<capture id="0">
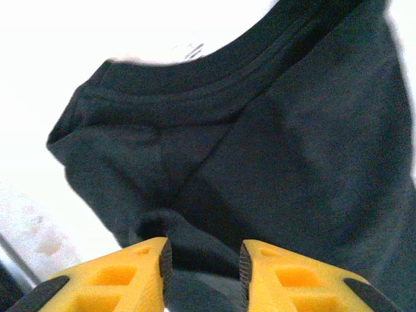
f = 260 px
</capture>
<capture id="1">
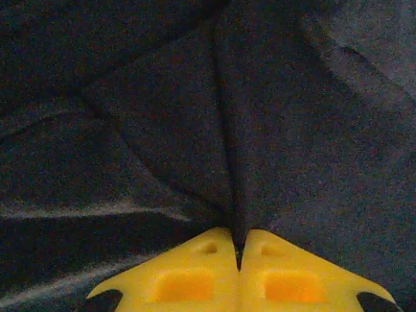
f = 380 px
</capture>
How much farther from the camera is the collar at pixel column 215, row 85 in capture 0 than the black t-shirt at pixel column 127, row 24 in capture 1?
7.4 cm
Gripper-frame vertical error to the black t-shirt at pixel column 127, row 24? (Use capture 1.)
5.0 cm up
